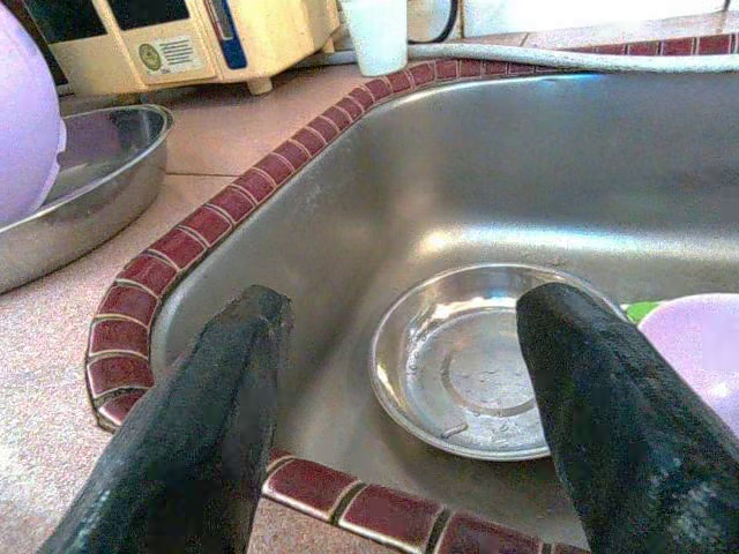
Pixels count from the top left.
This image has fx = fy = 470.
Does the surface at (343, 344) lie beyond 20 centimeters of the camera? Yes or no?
Yes.
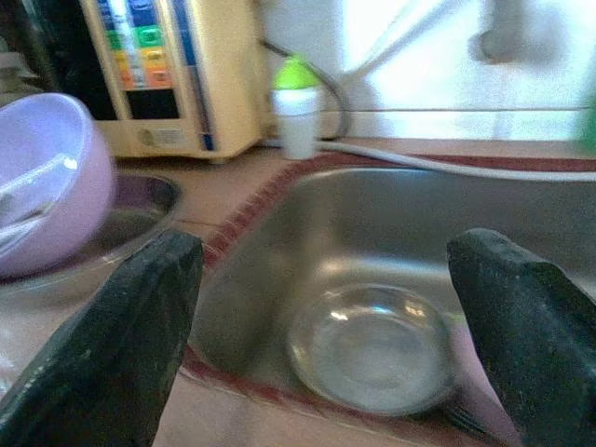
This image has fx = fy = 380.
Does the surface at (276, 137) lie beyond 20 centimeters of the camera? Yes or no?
Yes.
